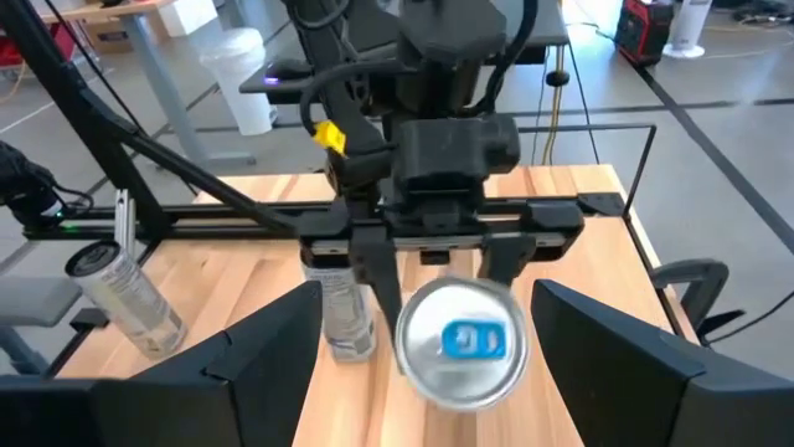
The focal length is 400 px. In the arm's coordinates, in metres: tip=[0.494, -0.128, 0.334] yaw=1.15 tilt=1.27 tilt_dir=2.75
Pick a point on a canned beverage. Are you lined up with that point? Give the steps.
Canned beverage: pixel (462, 345)
Where the gripper would land, going straight down: (439, 409)
Offset right in the image ≈ 0.011 m
Offset up in the image ≈ 0.018 m
Image right, in the arm's axes = (cos(yaw), sin(yaw)) = (cos(1.15), sin(1.15)) = (0.408, 0.913)
Image up, in the arm's axes = (-sin(yaw), cos(yaw)) = (-0.913, 0.408)
Move = offset right * image right + offset up * image up = 0.011 * (0.408, 0.913) + 0.018 * (-0.913, 0.408) = (-0.012, 0.017) m
Goal = tip + move = (0.494, -0.128) + (-0.012, 0.017) = (0.482, -0.111) m
Length of the move = sqrt((-0.012)^2 + 0.017^2) = 0.021 m
Lined up (within 0.02 m)? 0.021 >= 0.02, so no
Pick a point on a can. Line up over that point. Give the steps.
Can: pixel (349, 323)
Where the gripper would land, going straight down: (439, 409)
Offset right in the image ≈ -0.083 m
Offset up in the image ≈ 0.194 m
Image right, in the arm's axes = (cos(yaw), sin(yaw)) = (cos(1.15), sin(1.15)) = (0.408, 0.913)
Image up, in the arm's axes = (-sin(yaw), cos(yaw)) = (-0.913, 0.408)
Move = offset right * image right + offset up * image up = -0.083 * (0.408, 0.913) + 0.194 * (-0.913, 0.408) = (-0.211, 0.003) m
Goal = tip + move = (0.494, -0.128) + (-0.211, 0.003) = (0.283, -0.125) m
Length of the move = sqrt((-0.211)^2 + 0.003^2) = 0.211 m
Lined up before the move (within 0.02 m)? 0.211 >= 0.02, so no
